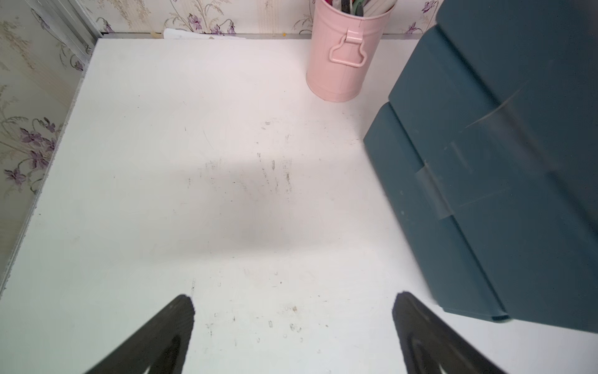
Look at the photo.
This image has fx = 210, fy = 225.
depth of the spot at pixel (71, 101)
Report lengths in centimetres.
about 35.7 cm
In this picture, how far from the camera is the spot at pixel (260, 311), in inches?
about 8.5 in
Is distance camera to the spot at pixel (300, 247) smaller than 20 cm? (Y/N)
N
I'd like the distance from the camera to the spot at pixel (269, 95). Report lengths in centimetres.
about 32.4 cm
